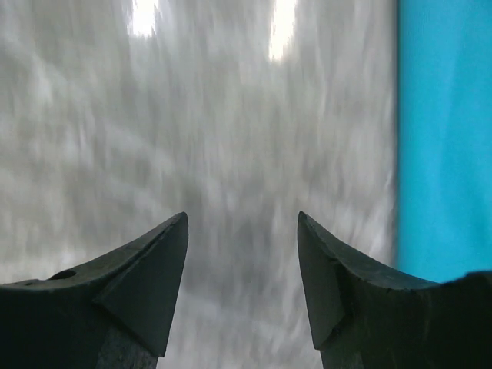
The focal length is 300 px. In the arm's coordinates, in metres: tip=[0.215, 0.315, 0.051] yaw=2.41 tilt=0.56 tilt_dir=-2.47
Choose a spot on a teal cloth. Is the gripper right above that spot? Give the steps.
Teal cloth: at (444, 151)
Going straight down, the gripper lands at: (237, 192)
Offset right in the picture ≈ 0.127 m
Offset up in the picture ≈ 0.025 m
Picture right, in the arm's axes = (cos(yaw), sin(yaw)) = (cos(2.41), sin(2.41)) = (-0.744, 0.668)
Picture up, in the arm's axes = (-sin(yaw), cos(yaw)) = (-0.668, -0.744)
Move = offset right · picture right + offset up · picture up = 0.127 · (-0.744, 0.668) + 0.025 · (-0.668, -0.744) = (-0.111, 0.066) m
New position = tip + move = (0.215, 0.315) + (-0.111, 0.066) = (0.104, 0.381) m
Distance to move = √((-0.111)² + 0.066²) = 0.129 m
Lined up (within 0.02 m)? 0.129 ≥ 0.02, so no
